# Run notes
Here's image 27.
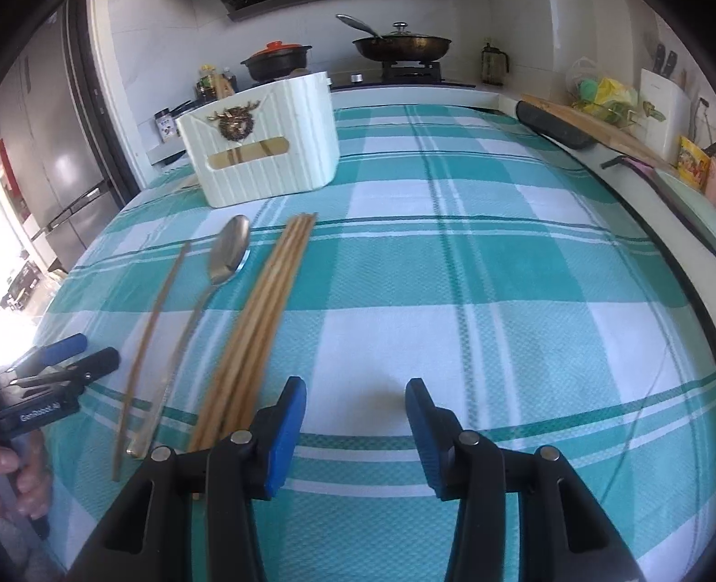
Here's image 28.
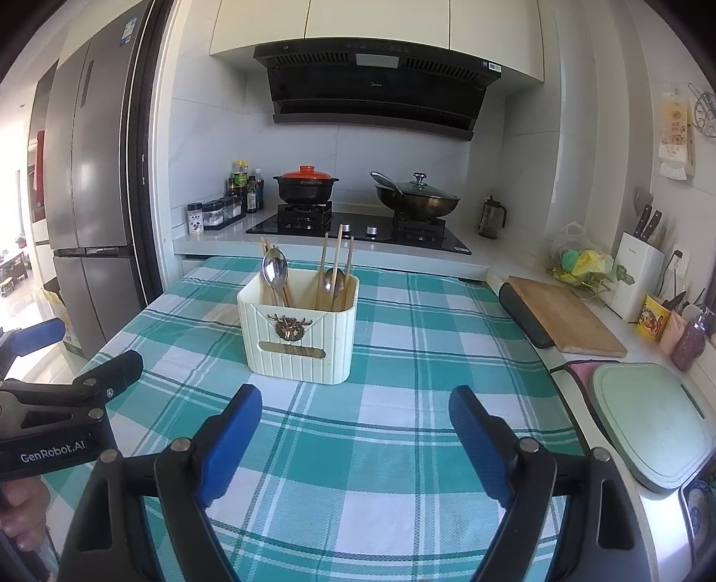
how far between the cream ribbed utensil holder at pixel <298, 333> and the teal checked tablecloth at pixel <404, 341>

22.6 centimeters

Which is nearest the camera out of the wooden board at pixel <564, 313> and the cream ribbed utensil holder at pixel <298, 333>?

the cream ribbed utensil holder

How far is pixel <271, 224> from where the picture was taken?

96.8 centimeters

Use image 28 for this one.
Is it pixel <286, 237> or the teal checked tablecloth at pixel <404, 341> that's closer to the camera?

the teal checked tablecloth at pixel <404, 341>

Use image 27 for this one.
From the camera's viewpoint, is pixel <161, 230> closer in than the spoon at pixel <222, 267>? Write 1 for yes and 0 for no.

0

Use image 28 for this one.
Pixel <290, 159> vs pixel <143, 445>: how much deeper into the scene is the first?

96.7 centimeters

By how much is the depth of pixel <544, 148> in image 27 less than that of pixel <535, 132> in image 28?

42.9 centimeters

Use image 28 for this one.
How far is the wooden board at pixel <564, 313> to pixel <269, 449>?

61.9 centimeters

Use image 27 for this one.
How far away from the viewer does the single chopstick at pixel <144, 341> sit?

16.6 centimeters

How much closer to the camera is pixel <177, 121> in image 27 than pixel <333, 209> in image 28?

107.9 centimeters

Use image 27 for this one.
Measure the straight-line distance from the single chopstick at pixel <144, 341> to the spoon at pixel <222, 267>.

8.7 centimeters

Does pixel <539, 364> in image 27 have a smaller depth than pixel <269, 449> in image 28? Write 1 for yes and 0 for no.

1

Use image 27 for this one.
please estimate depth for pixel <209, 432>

11.5 centimeters

